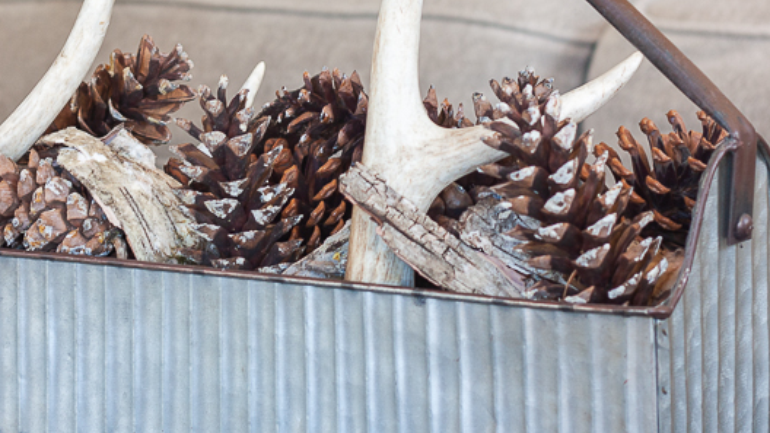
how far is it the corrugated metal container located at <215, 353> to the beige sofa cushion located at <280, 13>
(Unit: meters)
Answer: 0.760 meters
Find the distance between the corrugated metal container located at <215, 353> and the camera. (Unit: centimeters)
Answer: 85.4 centimeters
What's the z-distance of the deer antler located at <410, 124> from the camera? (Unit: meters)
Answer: 0.858 meters
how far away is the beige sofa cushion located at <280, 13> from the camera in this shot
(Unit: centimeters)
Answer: 159.3 centimeters
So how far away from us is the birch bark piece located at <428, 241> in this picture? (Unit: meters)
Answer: 0.835 meters
